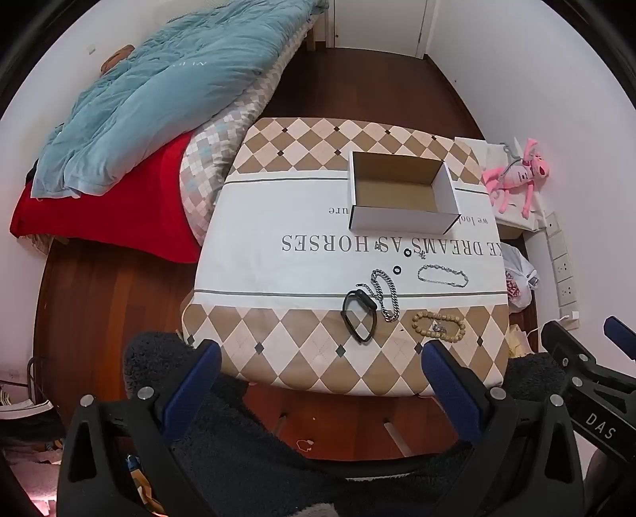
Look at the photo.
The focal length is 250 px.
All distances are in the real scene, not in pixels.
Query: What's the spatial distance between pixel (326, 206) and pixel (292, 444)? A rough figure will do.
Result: 724 mm
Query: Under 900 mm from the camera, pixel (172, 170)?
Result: Yes
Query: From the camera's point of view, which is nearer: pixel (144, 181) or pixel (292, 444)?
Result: Pixel (144, 181)
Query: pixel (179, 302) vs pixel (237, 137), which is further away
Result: Pixel (179, 302)
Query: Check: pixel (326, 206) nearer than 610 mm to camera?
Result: Yes
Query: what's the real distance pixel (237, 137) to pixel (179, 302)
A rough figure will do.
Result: 635 mm
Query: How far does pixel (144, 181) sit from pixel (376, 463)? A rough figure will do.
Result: 737 mm
